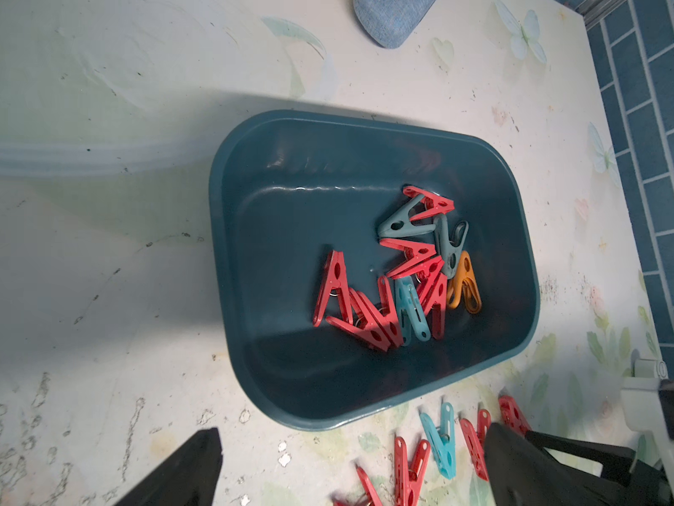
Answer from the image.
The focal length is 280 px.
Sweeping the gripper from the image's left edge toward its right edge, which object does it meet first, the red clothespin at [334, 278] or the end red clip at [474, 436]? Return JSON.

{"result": "the red clothespin"}

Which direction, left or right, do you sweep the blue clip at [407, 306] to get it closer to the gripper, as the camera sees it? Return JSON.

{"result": "left"}

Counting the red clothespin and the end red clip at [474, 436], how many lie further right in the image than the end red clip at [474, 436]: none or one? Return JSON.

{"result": "none"}

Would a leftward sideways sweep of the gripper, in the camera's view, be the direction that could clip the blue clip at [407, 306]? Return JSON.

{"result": "no"}

